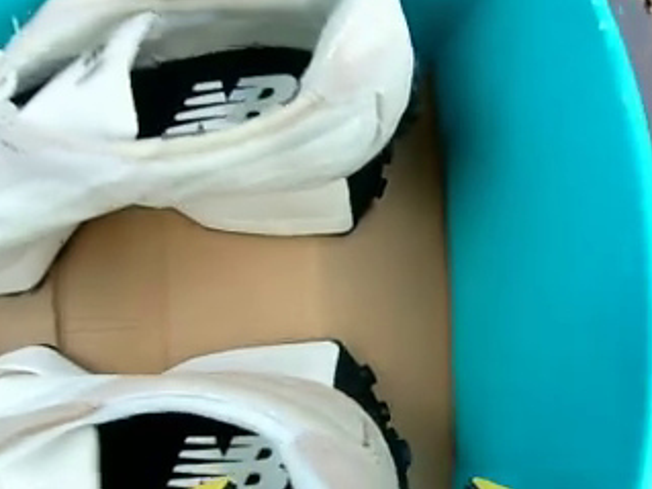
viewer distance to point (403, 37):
12 centimeters.
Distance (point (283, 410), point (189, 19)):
15 centimeters.
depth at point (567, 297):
12 centimeters.
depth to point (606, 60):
9 centimeters.
